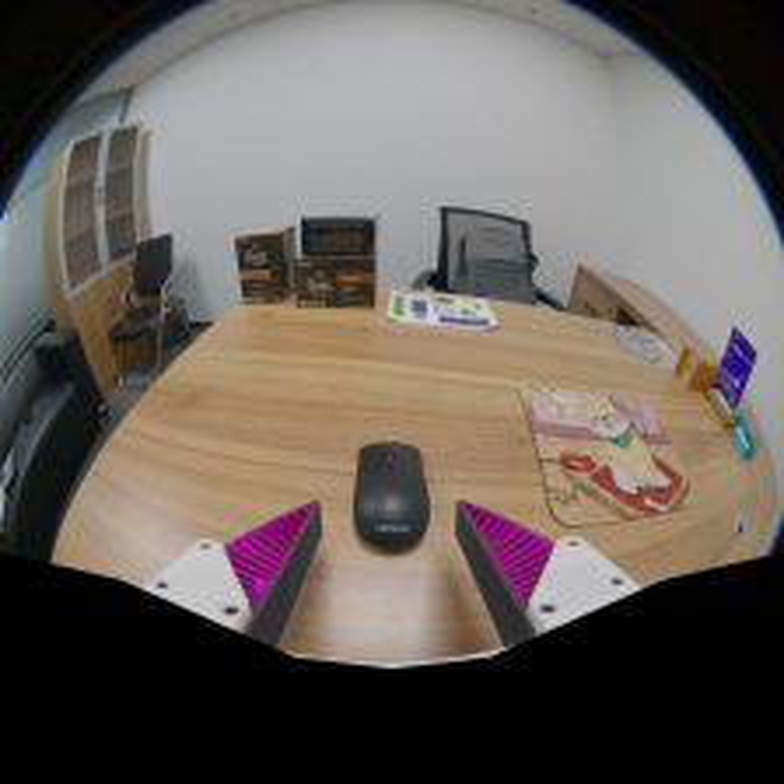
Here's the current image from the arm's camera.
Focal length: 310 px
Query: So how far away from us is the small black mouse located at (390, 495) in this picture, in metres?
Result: 0.222 m
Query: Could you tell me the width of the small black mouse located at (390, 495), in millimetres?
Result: 54 mm
